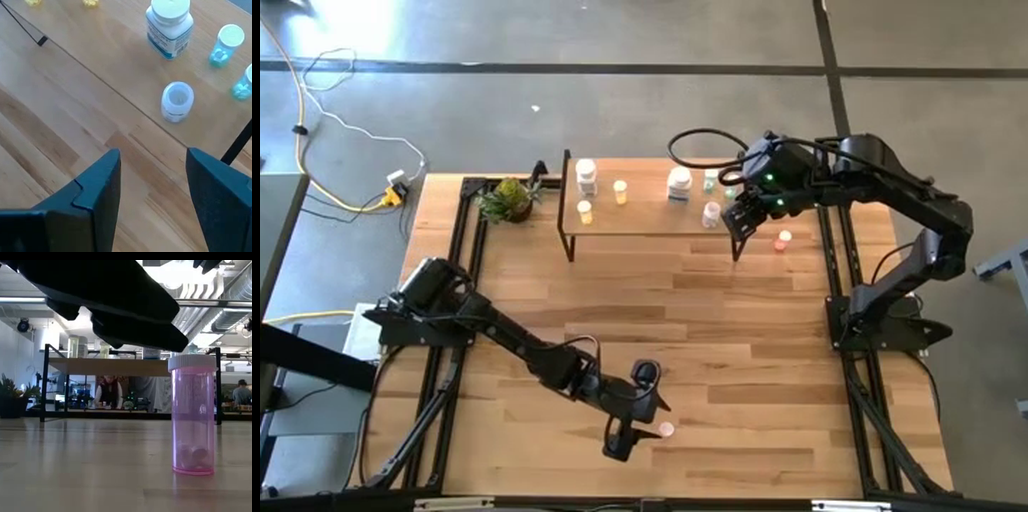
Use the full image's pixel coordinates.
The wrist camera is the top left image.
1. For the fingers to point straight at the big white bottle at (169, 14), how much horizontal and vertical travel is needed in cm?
Slide 2.5 centimeters right and 6.6 centimeters up.
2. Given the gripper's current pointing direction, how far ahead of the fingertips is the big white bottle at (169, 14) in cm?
Roughly 17.2 centimeters.
